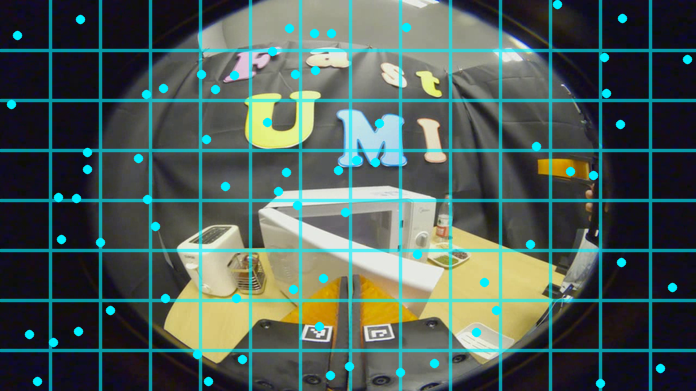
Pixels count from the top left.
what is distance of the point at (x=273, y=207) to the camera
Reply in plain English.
It's 35.9 centimeters away.

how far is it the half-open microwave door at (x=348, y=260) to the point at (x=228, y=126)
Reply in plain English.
Roughly 77.8 centimeters in a straight line.

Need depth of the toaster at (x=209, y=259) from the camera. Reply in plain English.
Maybe 28.9 centimeters.

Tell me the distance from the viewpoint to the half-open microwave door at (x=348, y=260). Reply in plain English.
Around 15.4 centimeters.

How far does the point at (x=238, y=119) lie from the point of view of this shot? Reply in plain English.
56.8 centimeters from the camera.

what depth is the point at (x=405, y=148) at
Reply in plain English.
84.8 centimeters or so.

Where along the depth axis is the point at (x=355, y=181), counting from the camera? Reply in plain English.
79.7 centimeters from the camera.

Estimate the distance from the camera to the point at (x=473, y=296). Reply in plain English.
Looks like 30.4 centimeters.

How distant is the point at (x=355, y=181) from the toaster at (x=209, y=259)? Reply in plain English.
It's about 67.6 centimeters.

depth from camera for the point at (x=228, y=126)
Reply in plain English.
I'd estimate 55.5 centimeters.

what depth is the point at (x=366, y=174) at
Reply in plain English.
Roughly 80.6 centimeters.

